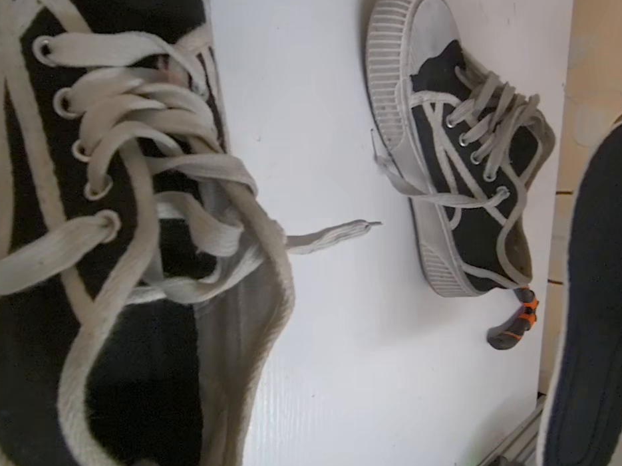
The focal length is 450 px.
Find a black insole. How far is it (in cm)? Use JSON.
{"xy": [619, 246], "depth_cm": 28.1}
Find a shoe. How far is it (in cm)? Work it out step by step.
Position in the image: (467, 138)
Edge pixels: (382, 166), (538, 102)
Size in the image = √((538 − 382)² + (166 − 102)²) = 169 px
Real size ≈ 11.7 cm
Depth = focal length × real size ÷ size in the image = 450 × 11.7 ÷ 169 = 31.2 cm
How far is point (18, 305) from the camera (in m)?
0.118
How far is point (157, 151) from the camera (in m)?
0.142
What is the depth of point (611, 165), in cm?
26.8
